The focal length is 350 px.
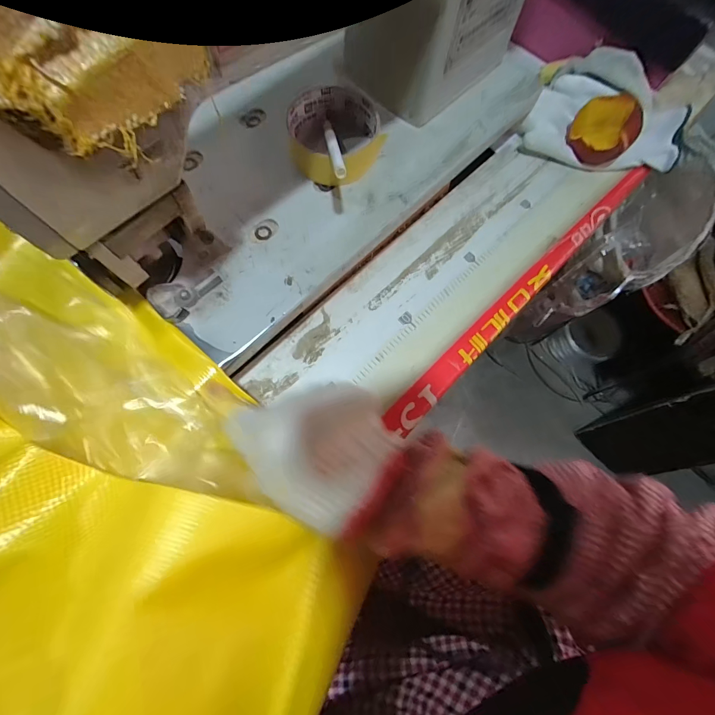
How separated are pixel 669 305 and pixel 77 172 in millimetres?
978

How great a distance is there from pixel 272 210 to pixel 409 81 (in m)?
0.170

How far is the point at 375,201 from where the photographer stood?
0.312m

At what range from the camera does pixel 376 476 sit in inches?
7.99

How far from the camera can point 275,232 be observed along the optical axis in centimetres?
29.7

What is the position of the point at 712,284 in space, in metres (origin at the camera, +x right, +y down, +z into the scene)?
(0.715, -0.147, 0.697)

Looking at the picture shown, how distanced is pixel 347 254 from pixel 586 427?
116.3 centimetres

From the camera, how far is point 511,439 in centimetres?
110.2

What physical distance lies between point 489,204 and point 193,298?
1.070ft

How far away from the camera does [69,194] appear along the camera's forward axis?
162mm

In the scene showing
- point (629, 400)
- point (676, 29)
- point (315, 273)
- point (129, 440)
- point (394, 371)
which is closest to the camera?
point (129, 440)

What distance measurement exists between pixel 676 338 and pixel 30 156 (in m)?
1.038

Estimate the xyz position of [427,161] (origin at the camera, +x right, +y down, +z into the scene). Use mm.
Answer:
(66, -186, 329)

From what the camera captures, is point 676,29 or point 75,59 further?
point 676,29

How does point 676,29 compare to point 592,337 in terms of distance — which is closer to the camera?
point 676,29

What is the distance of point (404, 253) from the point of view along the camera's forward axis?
362 millimetres

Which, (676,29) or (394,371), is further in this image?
(676,29)

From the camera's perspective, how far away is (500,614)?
294 millimetres

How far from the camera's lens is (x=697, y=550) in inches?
7.31

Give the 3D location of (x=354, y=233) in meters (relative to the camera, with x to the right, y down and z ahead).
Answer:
(-0.003, -0.108, 0.302)

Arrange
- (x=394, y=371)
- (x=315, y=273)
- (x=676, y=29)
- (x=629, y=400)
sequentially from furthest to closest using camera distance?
(x=629, y=400), (x=676, y=29), (x=394, y=371), (x=315, y=273)

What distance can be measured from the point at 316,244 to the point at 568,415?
1.163 meters

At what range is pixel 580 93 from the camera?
406 mm
